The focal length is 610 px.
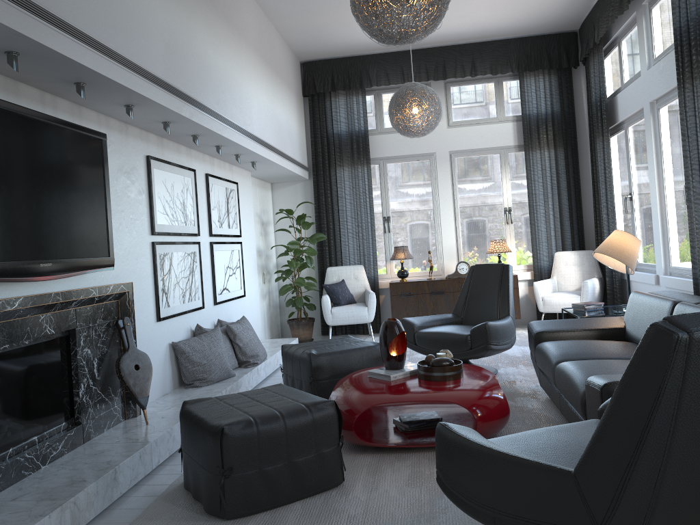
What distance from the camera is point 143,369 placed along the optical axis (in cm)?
336

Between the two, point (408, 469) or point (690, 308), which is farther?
point (690, 308)

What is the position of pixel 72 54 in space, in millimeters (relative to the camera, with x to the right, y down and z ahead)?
(-1152, -762, 2510)

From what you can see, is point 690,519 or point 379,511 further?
point 379,511

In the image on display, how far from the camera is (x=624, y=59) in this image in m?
5.86

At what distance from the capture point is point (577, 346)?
11.5ft

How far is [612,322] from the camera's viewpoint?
3981 mm

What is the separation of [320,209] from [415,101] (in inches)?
87.0

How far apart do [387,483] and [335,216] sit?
15.7 feet

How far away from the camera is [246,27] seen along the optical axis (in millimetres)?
5110

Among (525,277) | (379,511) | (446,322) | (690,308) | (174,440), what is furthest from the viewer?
(525,277)

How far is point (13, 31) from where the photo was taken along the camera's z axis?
2174 mm

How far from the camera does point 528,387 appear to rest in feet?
13.4

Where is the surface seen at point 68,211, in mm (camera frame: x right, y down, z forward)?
(-1330, -126, 2857)

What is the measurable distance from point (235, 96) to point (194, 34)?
0.81 metres

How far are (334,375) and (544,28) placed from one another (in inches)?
190

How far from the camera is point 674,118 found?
4.82 metres

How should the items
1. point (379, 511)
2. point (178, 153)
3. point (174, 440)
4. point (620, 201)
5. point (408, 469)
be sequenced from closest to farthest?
1. point (379, 511)
2. point (408, 469)
3. point (174, 440)
4. point (178, 153)
5. point (620, 201)

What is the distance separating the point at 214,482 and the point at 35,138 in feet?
5.44

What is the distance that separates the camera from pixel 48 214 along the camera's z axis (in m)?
2.71

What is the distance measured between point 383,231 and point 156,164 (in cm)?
366

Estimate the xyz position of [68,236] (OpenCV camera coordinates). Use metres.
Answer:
(-1.32, -0.01, 2.85)

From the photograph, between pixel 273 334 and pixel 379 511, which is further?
pixel 273 334
